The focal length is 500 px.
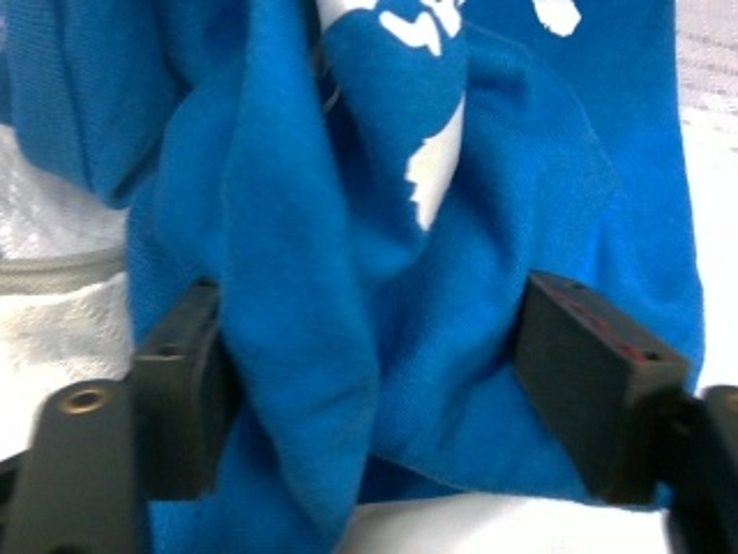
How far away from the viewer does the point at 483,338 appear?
0.287 ft

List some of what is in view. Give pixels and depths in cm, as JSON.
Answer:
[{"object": "blue white-printed cloth", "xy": [388, 243], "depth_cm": 7.8}]

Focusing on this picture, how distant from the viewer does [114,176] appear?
91 millimetres

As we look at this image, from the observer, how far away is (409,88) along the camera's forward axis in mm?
66

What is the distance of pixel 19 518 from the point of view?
45 mm

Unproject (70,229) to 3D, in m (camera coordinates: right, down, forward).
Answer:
(-0.073, -0.012, 0.117)

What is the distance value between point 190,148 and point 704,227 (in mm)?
131

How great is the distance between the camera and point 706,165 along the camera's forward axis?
14.2 centimetres

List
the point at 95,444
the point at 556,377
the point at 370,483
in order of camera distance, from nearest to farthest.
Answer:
1. the point at 95,444
2. the point at 556,377
3. the point at 370,483

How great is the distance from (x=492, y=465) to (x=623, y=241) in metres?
0.055

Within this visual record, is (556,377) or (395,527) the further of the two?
(395,527)

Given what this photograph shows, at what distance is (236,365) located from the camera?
0.252ft

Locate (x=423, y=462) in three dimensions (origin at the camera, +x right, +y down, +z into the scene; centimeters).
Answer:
(0.9, 3.2, 8.7)

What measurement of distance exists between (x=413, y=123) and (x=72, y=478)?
2.31 inches

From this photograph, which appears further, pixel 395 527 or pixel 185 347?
pixel 395 527

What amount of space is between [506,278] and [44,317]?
108 millimetres

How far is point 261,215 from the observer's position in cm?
6.7

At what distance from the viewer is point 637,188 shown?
0.115m
